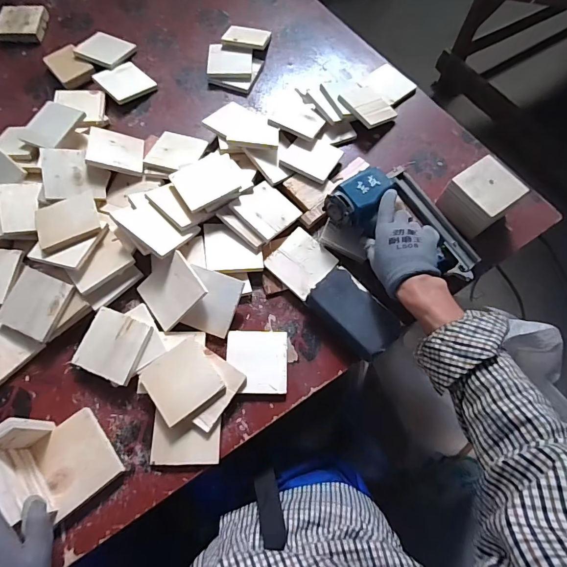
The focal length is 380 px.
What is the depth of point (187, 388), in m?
0.523
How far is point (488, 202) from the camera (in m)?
0.610
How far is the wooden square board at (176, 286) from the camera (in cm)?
58.3
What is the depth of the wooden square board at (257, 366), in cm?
57.0
